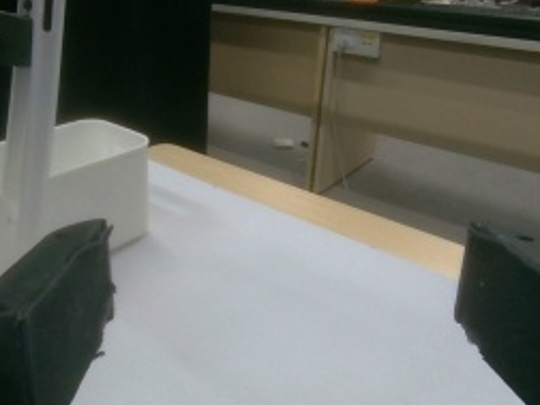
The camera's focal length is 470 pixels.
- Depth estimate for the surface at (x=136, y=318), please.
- 34 centimeters
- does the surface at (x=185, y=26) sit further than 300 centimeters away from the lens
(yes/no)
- no
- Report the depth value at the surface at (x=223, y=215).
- 49 centimeters
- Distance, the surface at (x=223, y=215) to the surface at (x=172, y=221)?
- 5 centimeters
